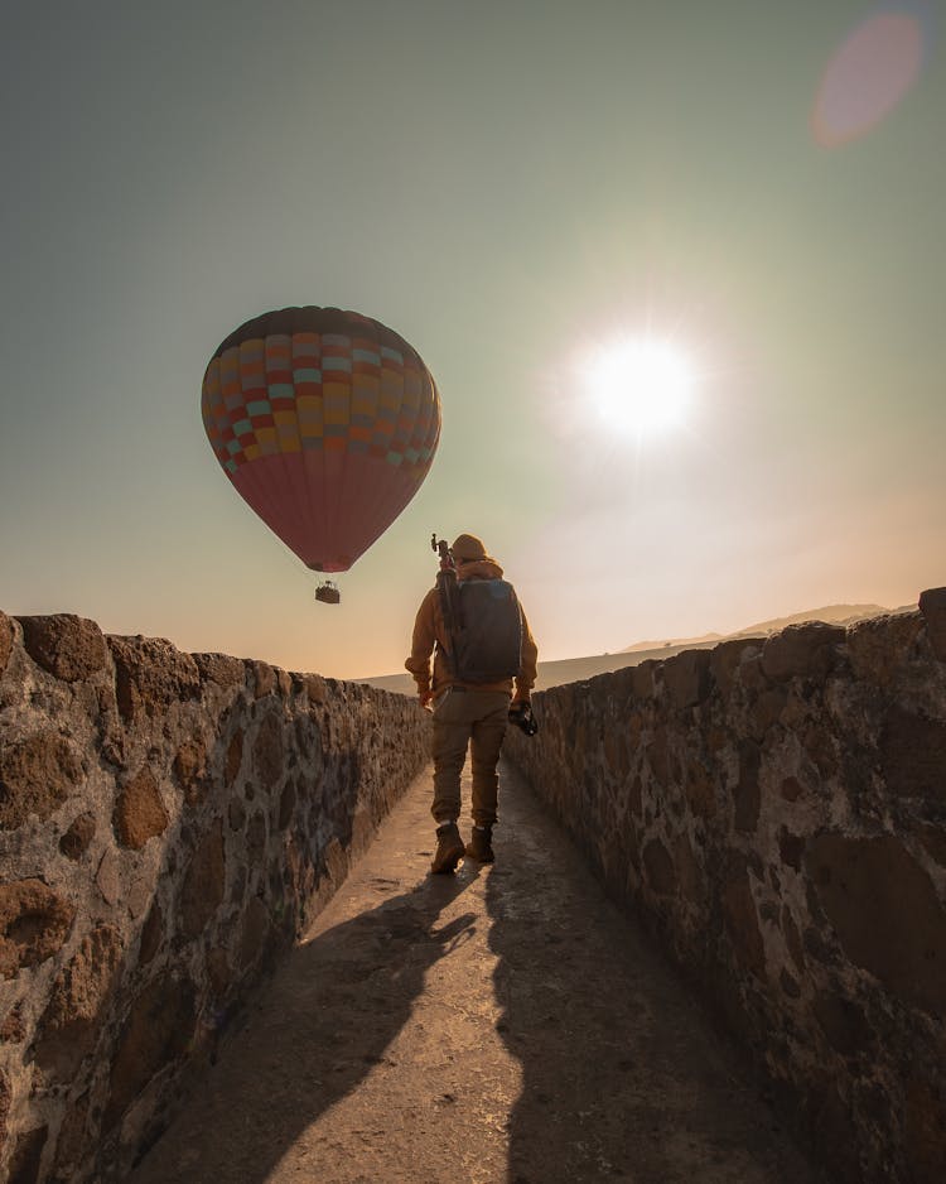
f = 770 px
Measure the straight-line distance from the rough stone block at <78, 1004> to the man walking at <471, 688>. 2.42 metres
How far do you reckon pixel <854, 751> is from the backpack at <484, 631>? 2.31 metres
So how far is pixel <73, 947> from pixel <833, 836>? 1.77 metres
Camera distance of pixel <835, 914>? 1.81 metres
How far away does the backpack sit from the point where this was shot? 3.91 metres
